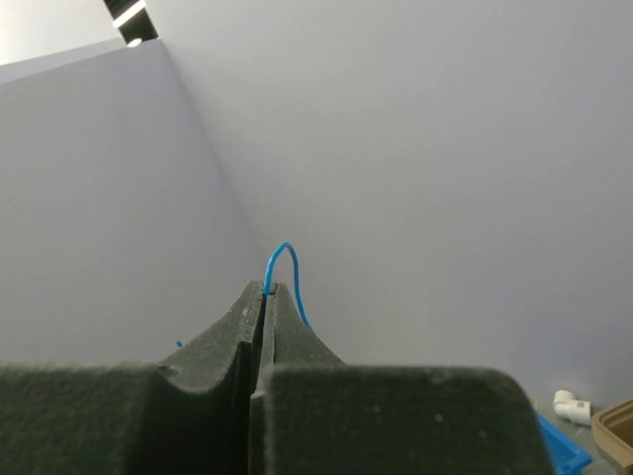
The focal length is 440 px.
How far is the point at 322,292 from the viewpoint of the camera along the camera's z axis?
1064mm

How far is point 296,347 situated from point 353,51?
2.396ft

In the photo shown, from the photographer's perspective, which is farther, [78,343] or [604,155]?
[78,343]

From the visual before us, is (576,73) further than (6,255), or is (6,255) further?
(6,255)

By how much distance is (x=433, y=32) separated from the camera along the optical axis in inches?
25.63

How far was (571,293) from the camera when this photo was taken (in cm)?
71.6

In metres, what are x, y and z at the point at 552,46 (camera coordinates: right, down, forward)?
(0.299, -0.244, 0.579)

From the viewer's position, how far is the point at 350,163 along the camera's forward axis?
84.5cm

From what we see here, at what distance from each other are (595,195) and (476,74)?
235 millimetres

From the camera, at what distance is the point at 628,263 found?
0.649 meters

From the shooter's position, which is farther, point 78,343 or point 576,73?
point 78,343

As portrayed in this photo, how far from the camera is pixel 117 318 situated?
82.8 cm

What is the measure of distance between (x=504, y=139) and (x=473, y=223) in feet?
0.499

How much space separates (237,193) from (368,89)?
44.9 cm

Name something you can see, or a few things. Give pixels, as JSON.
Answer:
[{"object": "blue wire", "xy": [283, 245]}]

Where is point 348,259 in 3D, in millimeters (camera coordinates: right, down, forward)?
(68, 48, 964)

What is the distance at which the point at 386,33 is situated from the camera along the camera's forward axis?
0.691 meters

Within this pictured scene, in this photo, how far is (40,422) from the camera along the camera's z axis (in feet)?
0.096
